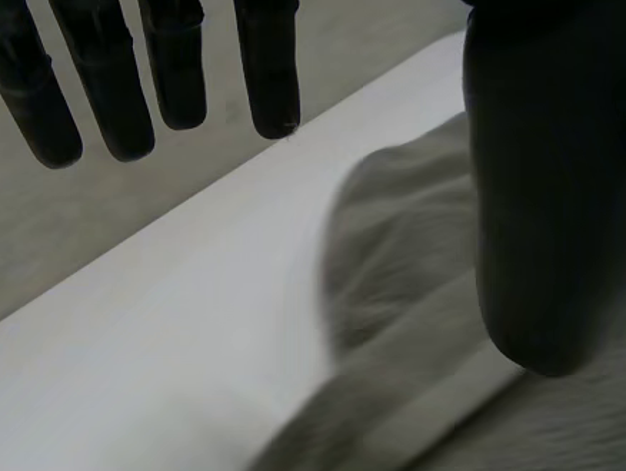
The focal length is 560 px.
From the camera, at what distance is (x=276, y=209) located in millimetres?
622

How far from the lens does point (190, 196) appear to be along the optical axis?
75.6 centimetres

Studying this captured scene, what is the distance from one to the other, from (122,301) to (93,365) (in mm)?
100

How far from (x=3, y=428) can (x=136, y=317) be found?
5.81 inches

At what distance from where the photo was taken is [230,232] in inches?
24.13

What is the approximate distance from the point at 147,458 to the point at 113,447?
0.037m

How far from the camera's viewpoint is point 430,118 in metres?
0.687

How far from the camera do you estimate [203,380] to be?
0.410 m

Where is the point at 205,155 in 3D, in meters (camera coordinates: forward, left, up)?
(0.761, 0.147, 0.108)

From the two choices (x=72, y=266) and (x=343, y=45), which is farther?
(x=343, y=45)

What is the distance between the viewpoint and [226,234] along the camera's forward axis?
0.612 metres

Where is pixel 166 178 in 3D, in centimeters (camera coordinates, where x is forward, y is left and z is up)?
(73.2, 19.3, 7.5)

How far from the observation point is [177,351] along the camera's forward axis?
1.482 feet

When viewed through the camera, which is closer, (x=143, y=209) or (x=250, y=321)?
(x=250, y=321)

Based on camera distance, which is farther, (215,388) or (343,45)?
(343,45)

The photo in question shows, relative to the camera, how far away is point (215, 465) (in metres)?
0.338

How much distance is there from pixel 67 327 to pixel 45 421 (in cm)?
14.3

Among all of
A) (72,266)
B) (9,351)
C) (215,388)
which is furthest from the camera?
(72,266)

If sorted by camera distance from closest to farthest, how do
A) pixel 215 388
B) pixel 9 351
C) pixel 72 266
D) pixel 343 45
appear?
1. pixel 215 388
2. pixel 9 351
3. pixel 72 266
4. pixel 343 45

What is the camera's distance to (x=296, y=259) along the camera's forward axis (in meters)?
0.511

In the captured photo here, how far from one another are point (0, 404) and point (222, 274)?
0.757 feet

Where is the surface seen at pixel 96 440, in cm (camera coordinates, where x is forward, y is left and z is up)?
(39.1, 15.8, -14.9)

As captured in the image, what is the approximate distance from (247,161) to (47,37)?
29.7 centimetres
